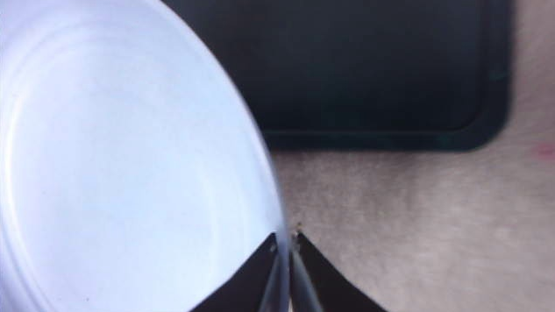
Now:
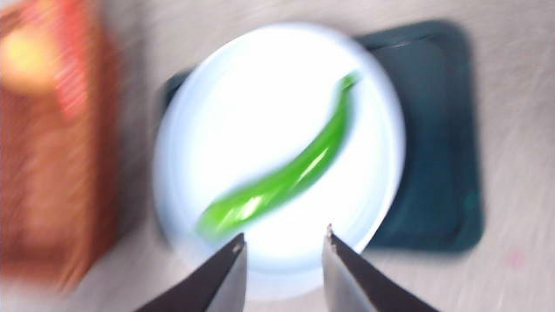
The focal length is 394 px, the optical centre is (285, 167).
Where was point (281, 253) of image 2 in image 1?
hidden
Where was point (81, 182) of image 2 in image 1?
hidden
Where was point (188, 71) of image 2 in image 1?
out of view
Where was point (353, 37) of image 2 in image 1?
out of view
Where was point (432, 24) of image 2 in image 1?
out of view
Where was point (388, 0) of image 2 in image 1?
out of view
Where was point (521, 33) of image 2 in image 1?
out of view
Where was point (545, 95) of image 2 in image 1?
out of view
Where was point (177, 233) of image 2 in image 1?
hidden
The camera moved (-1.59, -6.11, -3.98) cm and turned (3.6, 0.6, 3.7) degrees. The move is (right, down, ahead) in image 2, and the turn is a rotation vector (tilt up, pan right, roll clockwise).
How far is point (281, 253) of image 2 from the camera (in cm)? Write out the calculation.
Same point in image 1: hidden, so can't triangulate
Estimated depth ~ 30.0 cm
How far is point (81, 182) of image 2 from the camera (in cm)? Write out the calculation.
Same point in image 1: hidden, so can't triangulate
Estimated depth ~ 32.0 cm
